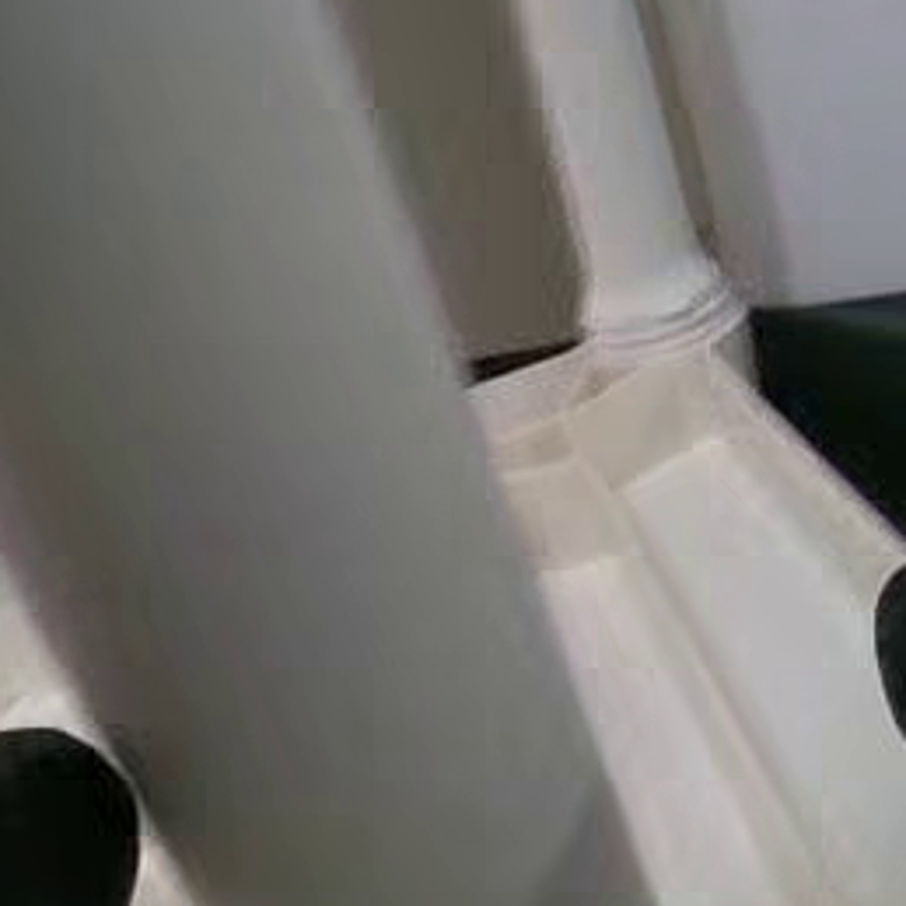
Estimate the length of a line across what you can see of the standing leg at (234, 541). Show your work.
Actual size ≈ 2.9 cm
Edges: (45, 639), (475, 418)
Size in pixels = √((475 - 45)² + (639 - 418)²) = 483 px
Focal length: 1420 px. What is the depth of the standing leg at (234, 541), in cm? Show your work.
Depth = focal length · actual size / size in pixels = 1420 · 2.9 / 483 = 8.5 cm
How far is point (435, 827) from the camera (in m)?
0.086
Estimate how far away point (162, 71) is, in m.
0.068
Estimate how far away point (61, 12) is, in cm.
6.6
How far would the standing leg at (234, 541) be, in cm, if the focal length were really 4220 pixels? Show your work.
Depth = focal length · actual size / size in pixels = 4220 · 2.9 / 483 = 25.3 cm
